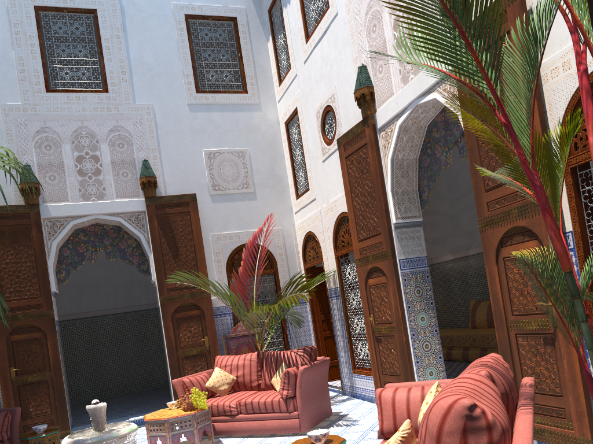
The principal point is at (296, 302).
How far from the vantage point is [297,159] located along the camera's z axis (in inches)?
238

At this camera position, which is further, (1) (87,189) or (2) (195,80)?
(2) (195,80)

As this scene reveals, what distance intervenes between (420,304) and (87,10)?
498 centimetres

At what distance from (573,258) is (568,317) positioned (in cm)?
95

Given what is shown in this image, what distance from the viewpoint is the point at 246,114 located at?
246 inches

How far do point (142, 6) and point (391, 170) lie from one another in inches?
155

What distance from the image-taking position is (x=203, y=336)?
5.80 m

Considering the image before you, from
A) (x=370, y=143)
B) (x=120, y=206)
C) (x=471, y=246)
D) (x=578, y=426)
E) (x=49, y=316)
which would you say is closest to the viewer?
(x=578, y=426)

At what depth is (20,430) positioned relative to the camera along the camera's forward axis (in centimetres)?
513

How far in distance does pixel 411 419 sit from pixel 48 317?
4302 mm

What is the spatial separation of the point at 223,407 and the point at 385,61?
314 centimetres

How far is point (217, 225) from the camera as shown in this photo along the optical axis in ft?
19.8

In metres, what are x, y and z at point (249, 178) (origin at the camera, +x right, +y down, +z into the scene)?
(-0.58, -1.52, 6.21)

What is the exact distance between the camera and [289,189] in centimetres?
638

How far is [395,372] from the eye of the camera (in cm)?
435

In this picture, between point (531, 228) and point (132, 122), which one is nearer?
point (531, 228)

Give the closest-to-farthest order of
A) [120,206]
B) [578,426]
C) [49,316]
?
[578,426], [49,316], [120,206]

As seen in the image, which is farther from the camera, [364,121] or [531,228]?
[364,121]

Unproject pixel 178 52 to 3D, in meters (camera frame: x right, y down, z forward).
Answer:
(-1.41, -2.97, 6.03)

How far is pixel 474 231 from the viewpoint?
6.68m

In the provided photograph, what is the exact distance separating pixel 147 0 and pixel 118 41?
0.65 metres

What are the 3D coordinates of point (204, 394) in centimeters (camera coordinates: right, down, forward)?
(-84, 84, 462)

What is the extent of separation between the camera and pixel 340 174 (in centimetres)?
499
